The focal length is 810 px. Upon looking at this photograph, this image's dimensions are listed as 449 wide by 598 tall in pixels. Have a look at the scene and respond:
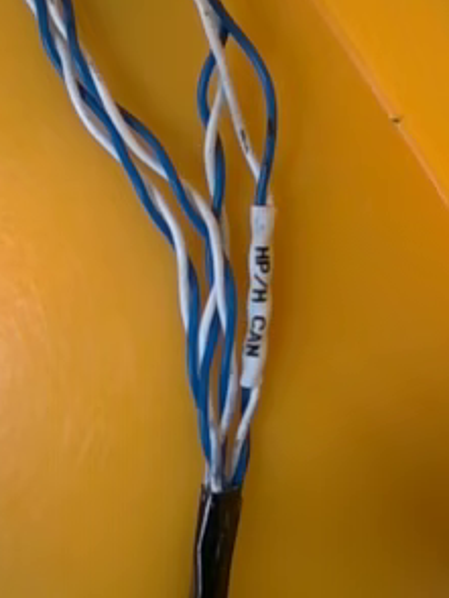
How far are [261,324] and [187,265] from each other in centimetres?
1.1

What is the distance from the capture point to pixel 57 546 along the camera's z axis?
100 mm

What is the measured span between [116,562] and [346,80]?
0.212 feet

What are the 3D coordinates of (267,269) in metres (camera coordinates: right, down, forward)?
(0.005, -0.003, 0.092)

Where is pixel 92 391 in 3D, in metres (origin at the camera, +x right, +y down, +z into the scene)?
(-0.016, 0.011, 0.098)

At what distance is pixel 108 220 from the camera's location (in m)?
0.096

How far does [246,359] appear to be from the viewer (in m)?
0.093

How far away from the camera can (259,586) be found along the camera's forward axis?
99 mm

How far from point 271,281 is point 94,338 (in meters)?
0.022

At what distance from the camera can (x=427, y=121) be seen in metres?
0.092

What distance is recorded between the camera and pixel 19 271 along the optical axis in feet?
0.319

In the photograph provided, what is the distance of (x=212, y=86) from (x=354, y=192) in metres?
0.020

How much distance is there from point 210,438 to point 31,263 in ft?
0.098

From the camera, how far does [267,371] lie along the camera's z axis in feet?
0.316

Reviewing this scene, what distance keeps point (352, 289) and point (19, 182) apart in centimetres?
4.1

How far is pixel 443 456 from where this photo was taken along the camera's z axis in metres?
0.096

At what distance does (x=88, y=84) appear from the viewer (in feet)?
0.298

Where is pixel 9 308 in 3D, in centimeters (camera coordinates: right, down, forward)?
(-2.6, 0.1, 9.8)
